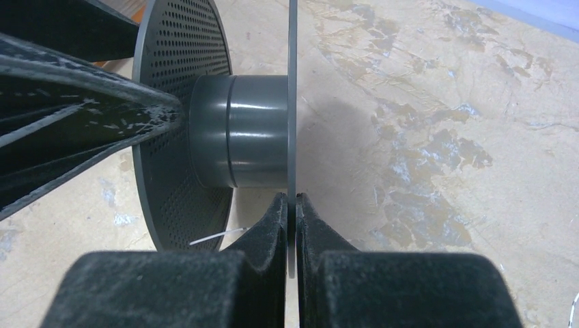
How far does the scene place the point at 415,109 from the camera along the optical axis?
0.32m

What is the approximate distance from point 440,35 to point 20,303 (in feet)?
1.77

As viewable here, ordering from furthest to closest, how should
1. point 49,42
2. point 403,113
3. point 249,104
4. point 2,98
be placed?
point 403,113 > point 249,104 > point 49,42 > point 2,98

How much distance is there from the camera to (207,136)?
0.17m

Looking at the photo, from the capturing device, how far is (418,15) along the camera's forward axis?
36.4 centimetres

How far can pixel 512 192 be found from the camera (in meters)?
0.28

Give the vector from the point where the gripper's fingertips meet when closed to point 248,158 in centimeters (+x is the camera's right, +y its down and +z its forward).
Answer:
(-2.5, -2.1, 2.4)

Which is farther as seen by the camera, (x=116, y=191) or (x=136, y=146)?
(x=116, y=191)

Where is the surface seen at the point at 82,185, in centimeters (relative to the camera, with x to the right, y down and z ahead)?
(-24.2, 1.9, 33.5)

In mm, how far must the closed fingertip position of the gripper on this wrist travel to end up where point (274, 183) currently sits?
40

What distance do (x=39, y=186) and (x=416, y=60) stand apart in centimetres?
35.8

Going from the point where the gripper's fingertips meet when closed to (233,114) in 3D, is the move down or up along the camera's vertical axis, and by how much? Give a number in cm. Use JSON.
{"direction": "up", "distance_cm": 4.6}

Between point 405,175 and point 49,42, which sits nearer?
point 49,42

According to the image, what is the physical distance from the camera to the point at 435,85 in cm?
32.9

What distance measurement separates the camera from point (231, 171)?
0.590 ft

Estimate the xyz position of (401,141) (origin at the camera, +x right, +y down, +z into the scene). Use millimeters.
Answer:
(112, -29, 311)

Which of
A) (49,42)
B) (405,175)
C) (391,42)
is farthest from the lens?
(391,42)

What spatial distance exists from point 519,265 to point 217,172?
0.27m

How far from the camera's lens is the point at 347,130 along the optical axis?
321 mm

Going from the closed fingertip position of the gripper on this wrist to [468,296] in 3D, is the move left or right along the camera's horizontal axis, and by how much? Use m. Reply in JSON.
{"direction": "right", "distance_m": 0.020}

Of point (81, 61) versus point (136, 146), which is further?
point (136, 146)

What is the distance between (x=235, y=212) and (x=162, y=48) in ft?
0.64

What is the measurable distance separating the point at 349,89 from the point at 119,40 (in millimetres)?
250

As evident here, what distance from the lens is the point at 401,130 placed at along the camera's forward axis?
0.32 m

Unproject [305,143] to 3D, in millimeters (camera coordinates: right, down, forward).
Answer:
(11, -27, 322)

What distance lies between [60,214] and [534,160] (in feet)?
1.64

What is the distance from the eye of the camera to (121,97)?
0.330 feet
